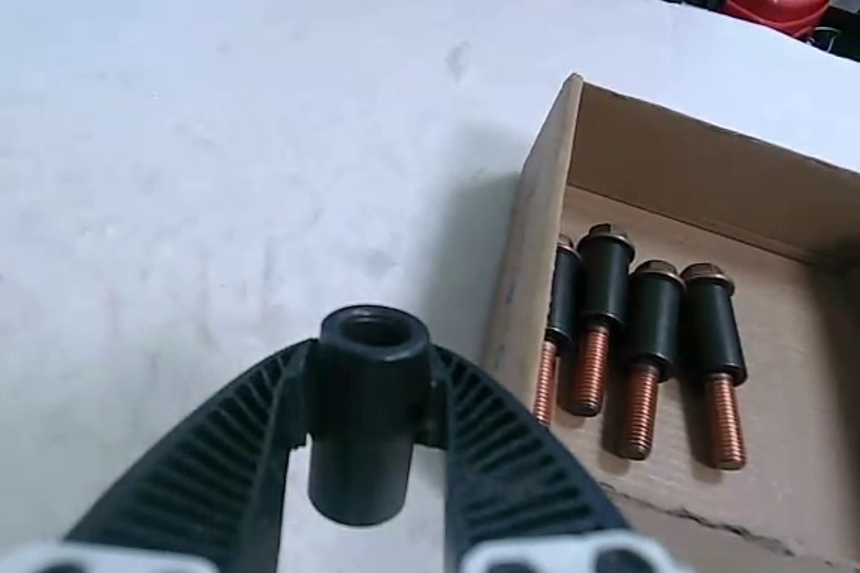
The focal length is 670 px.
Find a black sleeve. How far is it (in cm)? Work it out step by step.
Location: (365, 467)
Endpoints: (375, 305), (375, 524)
Apparent size = 524 − 305 = 219 px
True size ≈ 4.3 cm
Depth = focal length × true size / apparent size = 670 × 4.3 / 219 = 13.2 cm
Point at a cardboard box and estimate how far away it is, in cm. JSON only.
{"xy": [711, 171], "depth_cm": 26.5}
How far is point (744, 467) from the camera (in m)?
0.22
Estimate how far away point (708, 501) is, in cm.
21.0
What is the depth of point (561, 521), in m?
0.09
